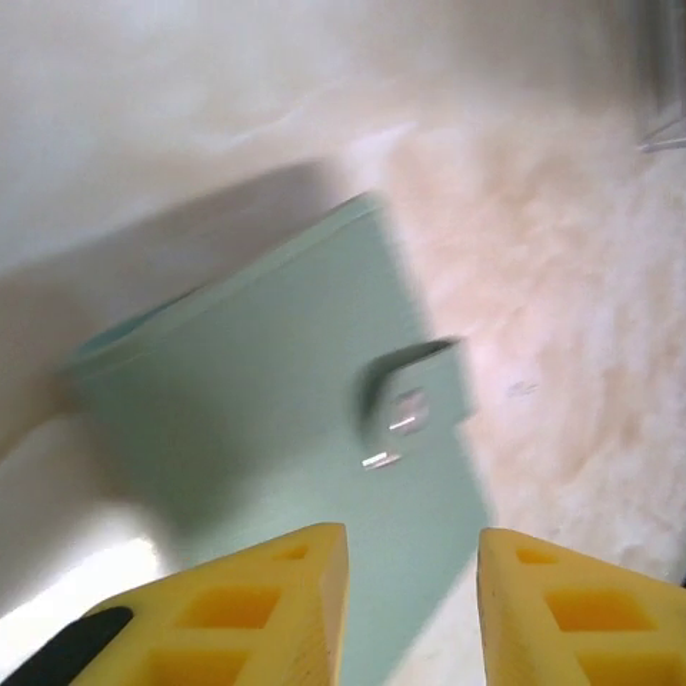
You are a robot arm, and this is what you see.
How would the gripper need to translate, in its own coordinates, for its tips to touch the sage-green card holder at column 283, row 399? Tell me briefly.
I'd say 2.5 centimeters left, 1.5 centimeters up and 2.4 centimeters forward.
